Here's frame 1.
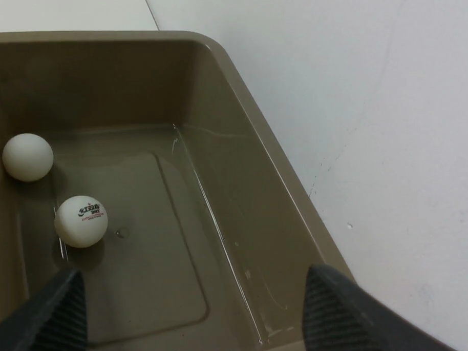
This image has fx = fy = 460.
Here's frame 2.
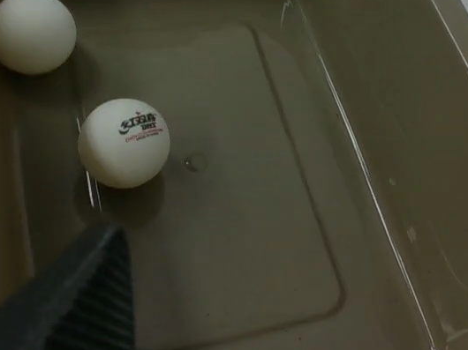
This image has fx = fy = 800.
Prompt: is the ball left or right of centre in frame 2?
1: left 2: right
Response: 1

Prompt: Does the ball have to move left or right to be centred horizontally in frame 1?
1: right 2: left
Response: 1

